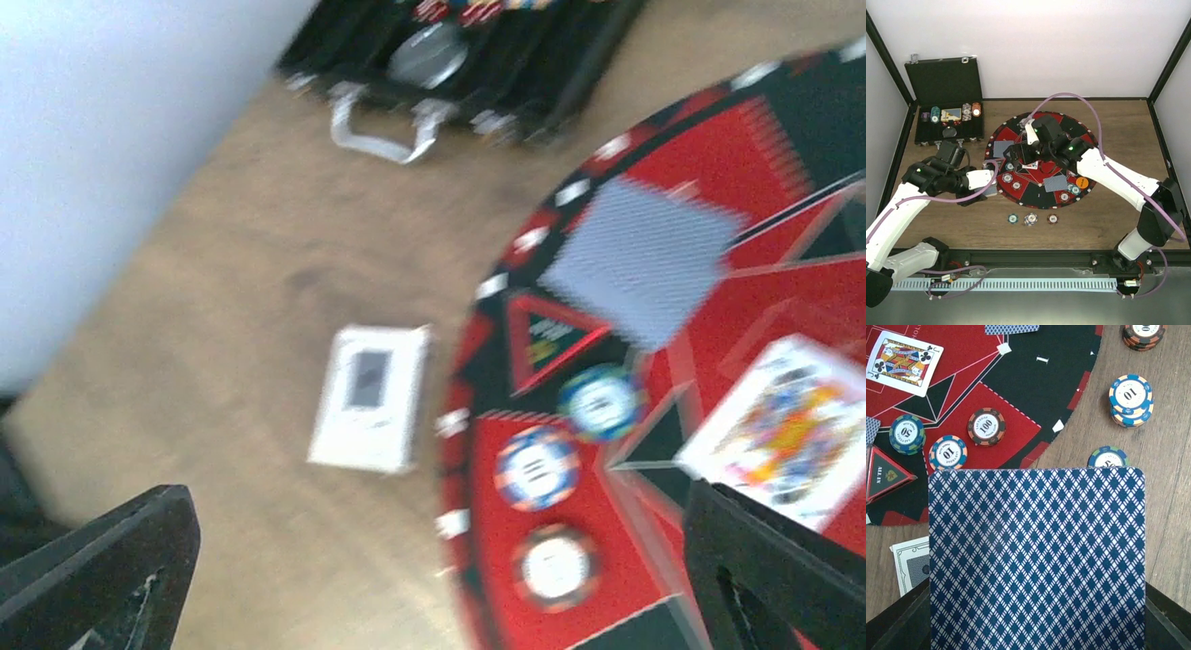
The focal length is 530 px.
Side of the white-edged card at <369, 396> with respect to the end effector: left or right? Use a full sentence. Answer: Relative to the gripper, the white-edged card at <369, 396> is on the left.
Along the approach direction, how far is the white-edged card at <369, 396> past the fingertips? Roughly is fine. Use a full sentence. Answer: The approach depth from the fingertips to the white-edged card at <369, 396> is about 9 in.
